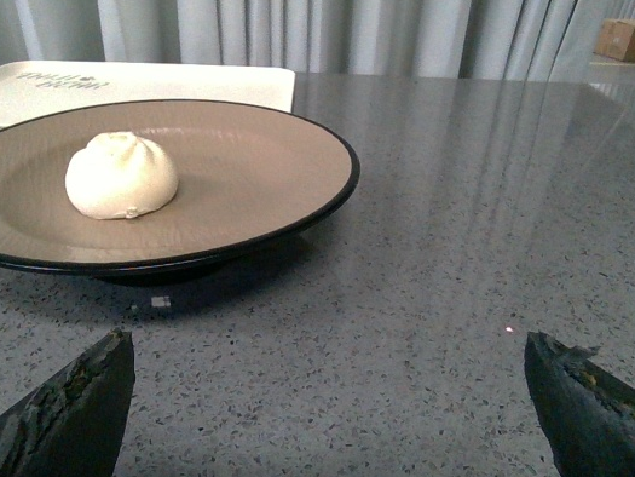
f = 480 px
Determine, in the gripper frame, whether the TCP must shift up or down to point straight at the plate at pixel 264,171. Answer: Down.
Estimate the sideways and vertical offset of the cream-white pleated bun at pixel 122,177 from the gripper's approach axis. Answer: 8.7 cm to the left / 2.5 cm down.
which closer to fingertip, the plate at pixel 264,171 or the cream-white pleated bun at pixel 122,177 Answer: The cream-white pleated bun.
